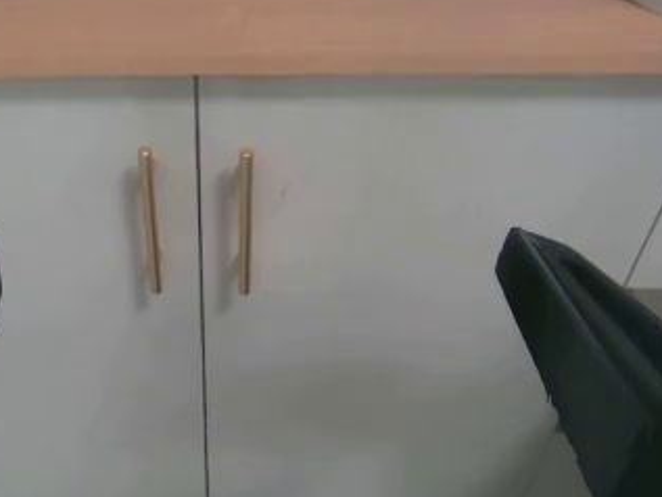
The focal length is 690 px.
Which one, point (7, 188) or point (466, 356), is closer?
point (7, 188)

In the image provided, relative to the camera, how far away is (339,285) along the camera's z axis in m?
0.68

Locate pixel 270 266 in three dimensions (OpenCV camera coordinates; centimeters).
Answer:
(-6.0, 1.7, 65.6)

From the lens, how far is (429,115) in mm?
575

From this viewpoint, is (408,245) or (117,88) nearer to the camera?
(117,88)

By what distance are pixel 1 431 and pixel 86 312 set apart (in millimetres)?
244

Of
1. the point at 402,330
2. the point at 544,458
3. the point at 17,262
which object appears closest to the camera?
the point at 17,262

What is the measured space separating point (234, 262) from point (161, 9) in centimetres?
23.7

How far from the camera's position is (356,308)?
2.306ft

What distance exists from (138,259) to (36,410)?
274mm

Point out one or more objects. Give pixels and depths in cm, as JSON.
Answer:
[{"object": "double cabinet doors", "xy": [80, 404], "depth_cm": 75.5}]

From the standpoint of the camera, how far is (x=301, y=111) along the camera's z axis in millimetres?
557

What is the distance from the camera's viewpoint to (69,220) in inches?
23.38

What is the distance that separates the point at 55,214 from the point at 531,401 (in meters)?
0.57

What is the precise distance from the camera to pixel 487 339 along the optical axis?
0.75 meters

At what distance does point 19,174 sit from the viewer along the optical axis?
557mm

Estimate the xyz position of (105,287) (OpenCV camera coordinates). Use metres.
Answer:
(-0.223, 0.038, 0.649)

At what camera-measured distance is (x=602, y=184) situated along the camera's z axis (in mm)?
644
